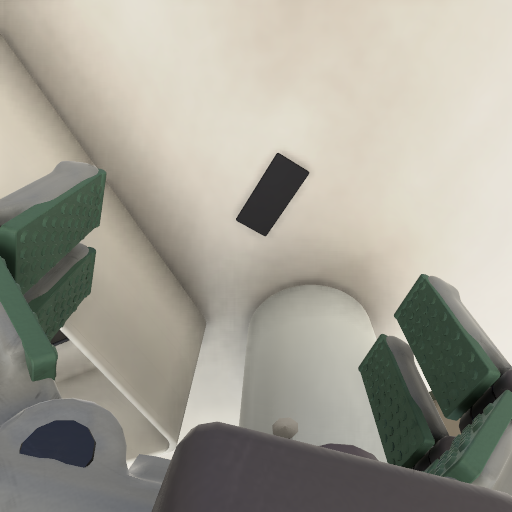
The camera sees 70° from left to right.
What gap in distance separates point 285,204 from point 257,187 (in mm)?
22

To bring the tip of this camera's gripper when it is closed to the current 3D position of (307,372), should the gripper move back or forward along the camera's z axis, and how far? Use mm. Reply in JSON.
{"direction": "forward", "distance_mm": 67}

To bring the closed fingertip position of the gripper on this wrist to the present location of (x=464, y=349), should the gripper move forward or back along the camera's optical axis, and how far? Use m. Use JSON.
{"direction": "back", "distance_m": 0.034}

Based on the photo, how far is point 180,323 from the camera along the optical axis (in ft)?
0.852

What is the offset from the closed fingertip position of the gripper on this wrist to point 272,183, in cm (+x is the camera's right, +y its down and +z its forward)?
(1.3, -5.7, 10.3)

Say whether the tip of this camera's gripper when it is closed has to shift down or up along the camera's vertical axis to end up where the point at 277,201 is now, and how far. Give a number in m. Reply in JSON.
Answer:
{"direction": "up", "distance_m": 0.046}

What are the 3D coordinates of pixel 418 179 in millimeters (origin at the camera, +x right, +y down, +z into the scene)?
(105, -49, 236)

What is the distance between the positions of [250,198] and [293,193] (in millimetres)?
29

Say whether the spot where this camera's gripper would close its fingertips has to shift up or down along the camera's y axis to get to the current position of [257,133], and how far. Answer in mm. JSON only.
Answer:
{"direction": "up", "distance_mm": 86}

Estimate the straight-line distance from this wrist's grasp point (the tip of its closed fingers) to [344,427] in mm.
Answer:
91

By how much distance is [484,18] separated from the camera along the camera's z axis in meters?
0.192

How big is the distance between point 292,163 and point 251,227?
0.052 metres

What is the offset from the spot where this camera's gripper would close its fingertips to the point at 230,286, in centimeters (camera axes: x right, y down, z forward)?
(-1.8, 1.4, 14.9)

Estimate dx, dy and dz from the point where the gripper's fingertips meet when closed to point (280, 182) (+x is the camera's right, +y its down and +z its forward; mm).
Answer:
(18, -58, 102)

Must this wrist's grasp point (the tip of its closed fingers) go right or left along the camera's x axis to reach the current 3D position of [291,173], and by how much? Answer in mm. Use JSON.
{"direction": "right", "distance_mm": 25}

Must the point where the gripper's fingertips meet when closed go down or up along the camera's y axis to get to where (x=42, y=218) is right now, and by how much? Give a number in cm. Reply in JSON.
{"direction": "up", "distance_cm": 1.9}

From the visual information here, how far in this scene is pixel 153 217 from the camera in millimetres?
258

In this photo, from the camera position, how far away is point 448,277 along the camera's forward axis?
0.893 feet

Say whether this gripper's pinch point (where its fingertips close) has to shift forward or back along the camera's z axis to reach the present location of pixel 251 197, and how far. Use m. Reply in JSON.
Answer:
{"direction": "forward", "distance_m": 0.109}

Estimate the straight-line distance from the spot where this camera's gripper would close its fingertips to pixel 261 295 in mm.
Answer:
154
